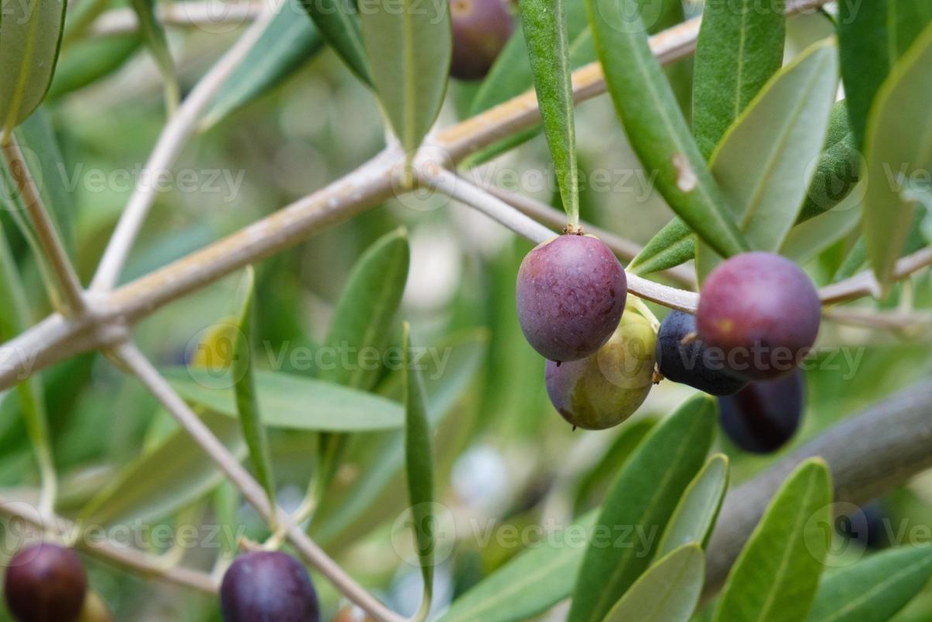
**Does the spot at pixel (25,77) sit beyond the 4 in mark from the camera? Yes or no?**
yes

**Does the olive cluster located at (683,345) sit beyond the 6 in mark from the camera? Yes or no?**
yes

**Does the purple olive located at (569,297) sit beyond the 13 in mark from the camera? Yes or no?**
no

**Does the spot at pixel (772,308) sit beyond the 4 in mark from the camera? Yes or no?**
yes

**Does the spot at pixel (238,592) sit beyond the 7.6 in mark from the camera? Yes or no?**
yes

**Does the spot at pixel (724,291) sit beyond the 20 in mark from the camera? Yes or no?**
no

